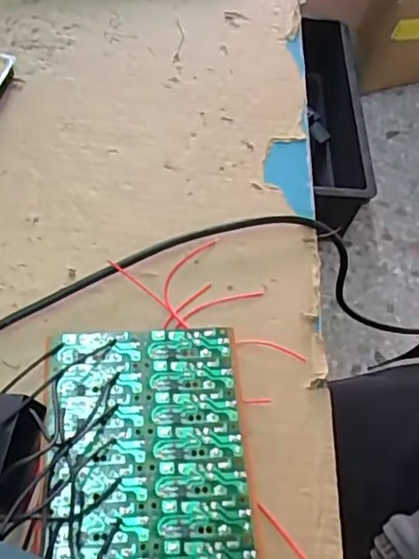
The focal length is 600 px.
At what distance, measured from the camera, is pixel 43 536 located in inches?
10.30

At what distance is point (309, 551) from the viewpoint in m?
0.28

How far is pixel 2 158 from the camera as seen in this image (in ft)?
1.19

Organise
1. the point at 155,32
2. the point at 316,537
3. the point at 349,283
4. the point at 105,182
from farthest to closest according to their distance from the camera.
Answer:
the point at 349,283, the point at 155,32, the point at 105,182, the point at 316,537

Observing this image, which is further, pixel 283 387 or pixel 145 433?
pixel 283 387

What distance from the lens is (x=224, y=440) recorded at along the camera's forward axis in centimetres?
28.7

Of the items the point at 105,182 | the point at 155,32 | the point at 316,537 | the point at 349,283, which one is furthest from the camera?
the point at 349,283

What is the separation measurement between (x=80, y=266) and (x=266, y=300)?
0.10m

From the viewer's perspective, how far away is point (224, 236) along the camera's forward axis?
0.35 m

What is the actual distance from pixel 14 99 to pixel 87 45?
70mm

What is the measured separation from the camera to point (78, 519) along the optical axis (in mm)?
265

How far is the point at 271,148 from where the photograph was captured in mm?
386

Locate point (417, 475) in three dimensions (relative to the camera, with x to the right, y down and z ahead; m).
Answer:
(0.144, 0.135, 0.443)

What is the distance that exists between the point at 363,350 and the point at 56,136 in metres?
0.88

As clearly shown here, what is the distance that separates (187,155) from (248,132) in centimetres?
4.6

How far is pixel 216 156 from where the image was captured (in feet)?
1.25

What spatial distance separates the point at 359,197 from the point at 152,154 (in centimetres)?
80.8

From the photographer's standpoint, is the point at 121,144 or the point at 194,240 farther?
the point at 121,144

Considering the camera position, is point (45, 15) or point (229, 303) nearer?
point (229, 303)

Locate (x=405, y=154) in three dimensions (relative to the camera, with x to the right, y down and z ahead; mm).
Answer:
(442, -283, 1379)

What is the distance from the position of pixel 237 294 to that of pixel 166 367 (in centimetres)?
6.2

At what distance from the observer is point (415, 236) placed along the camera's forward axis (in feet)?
4.20

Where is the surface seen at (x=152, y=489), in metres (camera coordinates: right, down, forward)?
(-0.026, 0.093, 0.274)
